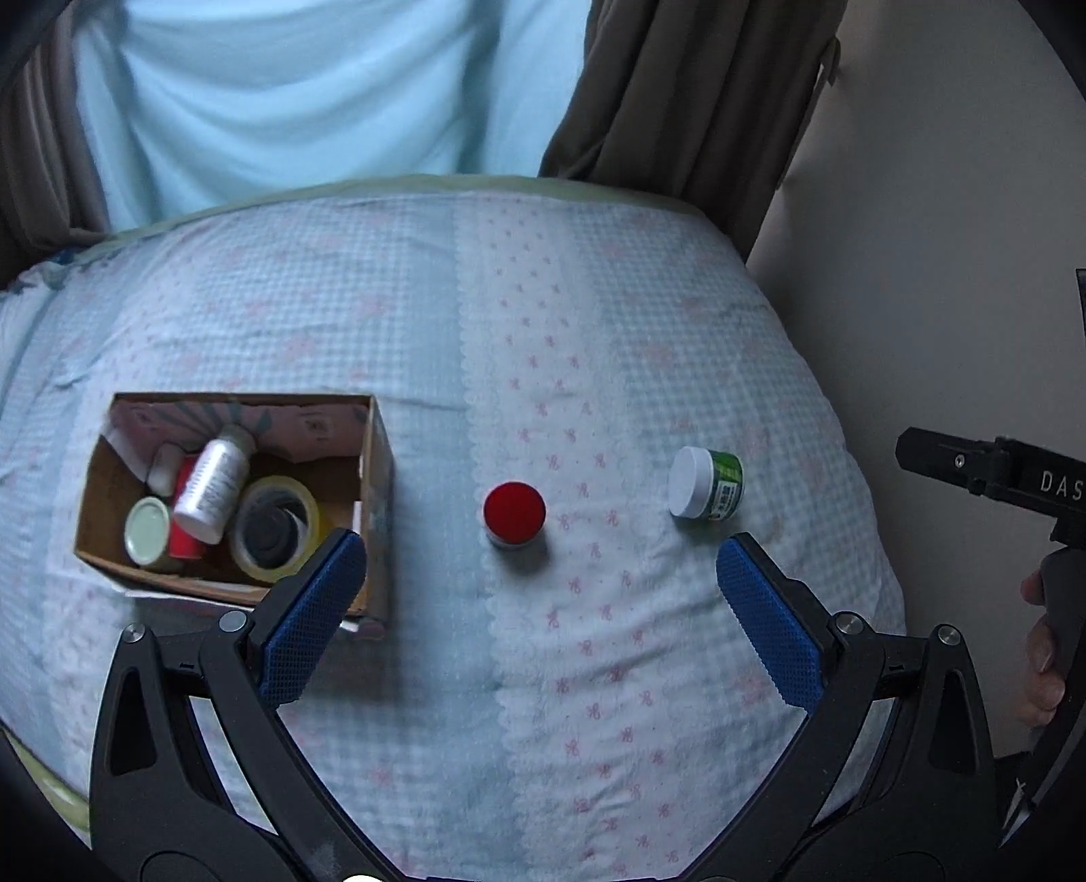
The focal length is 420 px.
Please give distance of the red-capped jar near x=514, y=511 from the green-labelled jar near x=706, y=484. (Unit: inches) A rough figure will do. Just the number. 7
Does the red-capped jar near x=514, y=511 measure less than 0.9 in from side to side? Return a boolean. false
